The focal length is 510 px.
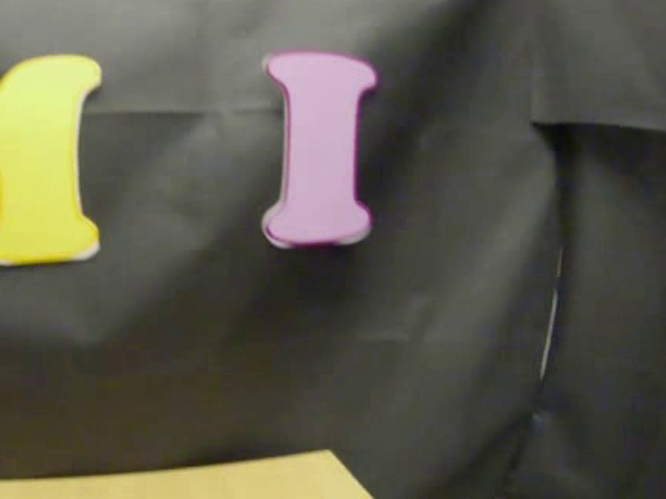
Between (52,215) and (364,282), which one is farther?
(364,282)

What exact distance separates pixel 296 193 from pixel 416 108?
26.6 centimetres

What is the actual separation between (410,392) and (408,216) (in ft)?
1.019

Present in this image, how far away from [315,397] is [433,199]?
389 millimetres

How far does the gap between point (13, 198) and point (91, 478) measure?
0.448 metres

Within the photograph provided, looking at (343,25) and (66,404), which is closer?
(66,404)

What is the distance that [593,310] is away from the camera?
81.0 centimetres

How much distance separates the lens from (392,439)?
746 mm

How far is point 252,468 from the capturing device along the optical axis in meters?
0.630

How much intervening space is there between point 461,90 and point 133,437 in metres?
0.808

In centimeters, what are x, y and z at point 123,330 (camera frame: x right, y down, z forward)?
(-26.7, 11.1, 59.1)

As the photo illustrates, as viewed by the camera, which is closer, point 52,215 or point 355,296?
point 52,215

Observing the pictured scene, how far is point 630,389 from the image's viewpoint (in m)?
0.744

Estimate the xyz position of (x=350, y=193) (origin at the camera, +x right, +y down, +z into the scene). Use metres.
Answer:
(0.026, -0.091, 0.712)

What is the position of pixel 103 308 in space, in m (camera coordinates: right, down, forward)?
(-0.289, 0.076, 0.580)

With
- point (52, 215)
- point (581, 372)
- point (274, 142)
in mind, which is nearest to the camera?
point (52, 215)

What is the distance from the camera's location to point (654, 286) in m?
0.732

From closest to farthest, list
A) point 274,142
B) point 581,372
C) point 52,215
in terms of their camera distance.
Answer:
point 52,215
point 274,142
point 581,372

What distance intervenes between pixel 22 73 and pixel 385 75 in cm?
52.2

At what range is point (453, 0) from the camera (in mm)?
805

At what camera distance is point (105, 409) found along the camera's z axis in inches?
23.14

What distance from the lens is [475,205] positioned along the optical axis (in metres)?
0.804

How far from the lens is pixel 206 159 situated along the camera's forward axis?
2.091ft
